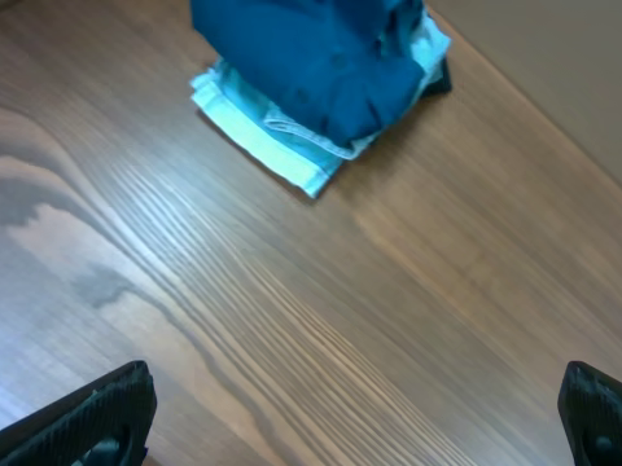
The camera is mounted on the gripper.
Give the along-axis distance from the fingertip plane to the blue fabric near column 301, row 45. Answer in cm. 42.5
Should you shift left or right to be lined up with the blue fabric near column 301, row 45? left
